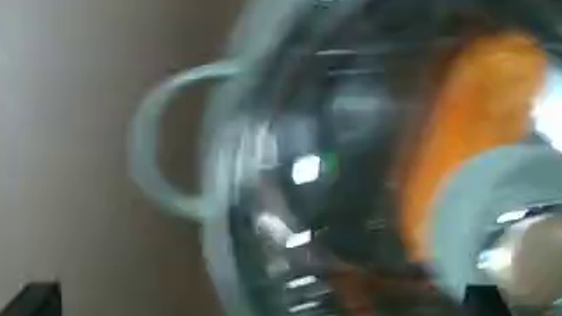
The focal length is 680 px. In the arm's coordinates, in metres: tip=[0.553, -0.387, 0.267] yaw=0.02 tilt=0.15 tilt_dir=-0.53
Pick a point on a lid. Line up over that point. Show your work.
Lid: at (489, 100)
Spot straight below the gripper: (249, 132)
Offset right in the picture ~ 0.127 m
Offset up in the picture ~ -0.006 m (as if seen from straight overhead; perspective puts the point's pixel above the landing spot)
Picture right, in the arm's axes = (cos(yaw), sin(yaw)) = (cos(0.02), sin(0.02)) = (1.000, 0.020)
Picture up, in the arm's axes = (-sin(yaw), cos(yaw)) = (-0.020, 1.000)
Move = offset right * picture right + offset up * picture up = 0.127 * (1.000, 0.020) + (-0.006) * (-0.020, 1.000) = (0.127, -0.003) m
New position = tip + move = (0.553, -0.387) + (0.127, -0.003) = (0.680, -0.390) m
Length of the move = sqrt(0.127**2 + (-0.003)**2) = 0.127 m
Lined up to begin with (within 0.02 m)? 0.127 >= 0.02, so no
